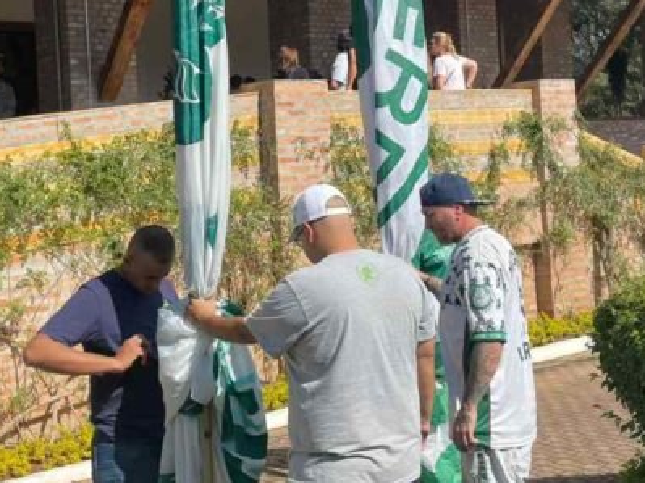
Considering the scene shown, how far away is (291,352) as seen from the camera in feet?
10.7

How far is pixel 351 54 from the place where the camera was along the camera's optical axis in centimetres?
1233

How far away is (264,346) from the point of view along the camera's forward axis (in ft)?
10.6

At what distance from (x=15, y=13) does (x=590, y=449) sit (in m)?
12.3

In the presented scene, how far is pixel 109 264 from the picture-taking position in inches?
305

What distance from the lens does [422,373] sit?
3789 mm

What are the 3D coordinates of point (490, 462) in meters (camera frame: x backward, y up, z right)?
(-4.15, -0.81, 0.62)

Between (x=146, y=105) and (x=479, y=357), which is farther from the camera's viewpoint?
(x=146, y=105)

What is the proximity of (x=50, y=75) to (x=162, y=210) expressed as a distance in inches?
204

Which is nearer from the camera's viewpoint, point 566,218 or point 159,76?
point 566,218

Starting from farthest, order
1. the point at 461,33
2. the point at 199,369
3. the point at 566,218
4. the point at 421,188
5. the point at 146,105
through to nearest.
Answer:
1. the point at 461,33
2. the point at 566,218
3. the point at 146,105
4. the point at 421,188
5. the point at 199,369

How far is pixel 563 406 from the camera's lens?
8.58 m

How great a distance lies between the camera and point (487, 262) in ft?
13.4

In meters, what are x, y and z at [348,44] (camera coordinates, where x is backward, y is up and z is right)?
(-12.45, 2.25, 0.30)

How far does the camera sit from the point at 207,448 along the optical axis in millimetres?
3788

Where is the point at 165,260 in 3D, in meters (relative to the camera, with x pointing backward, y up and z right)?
(-3.85, -0.07, -0.55)

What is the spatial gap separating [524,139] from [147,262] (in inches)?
321

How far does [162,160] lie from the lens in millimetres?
8084

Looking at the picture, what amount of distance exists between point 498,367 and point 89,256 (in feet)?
14.1

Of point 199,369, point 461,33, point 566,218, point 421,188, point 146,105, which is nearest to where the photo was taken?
point 199,369

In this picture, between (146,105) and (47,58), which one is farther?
(47,58)

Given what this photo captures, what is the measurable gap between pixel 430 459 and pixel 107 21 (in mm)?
9353

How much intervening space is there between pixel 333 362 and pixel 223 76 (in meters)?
1.24
